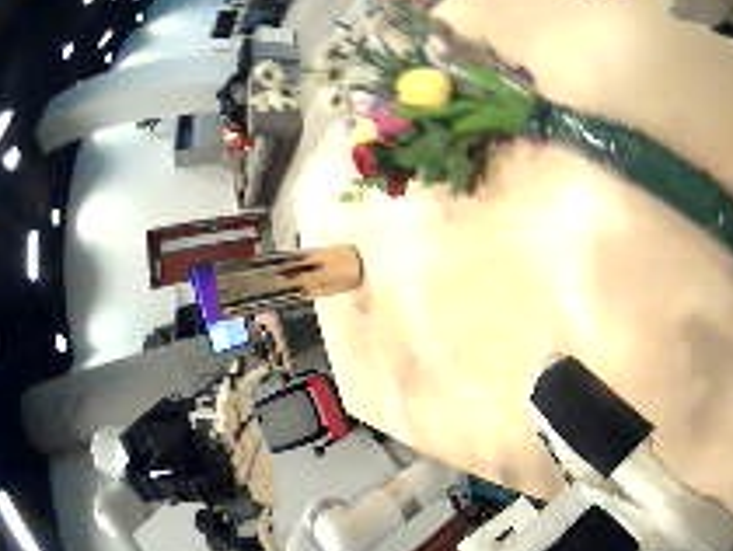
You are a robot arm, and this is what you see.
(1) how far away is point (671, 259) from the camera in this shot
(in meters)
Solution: Depth: 0.123 meters.
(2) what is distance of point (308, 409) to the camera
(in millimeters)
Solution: I'd estimate 1970 millimeters.
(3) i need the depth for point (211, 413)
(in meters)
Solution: Somewhere near 0.239 meters.
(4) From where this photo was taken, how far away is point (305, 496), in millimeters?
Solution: It's 1690 millimeters away.
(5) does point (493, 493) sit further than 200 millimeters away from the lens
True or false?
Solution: True.
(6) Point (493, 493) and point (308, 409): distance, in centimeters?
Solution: Best guess: 185.5 centimeters.
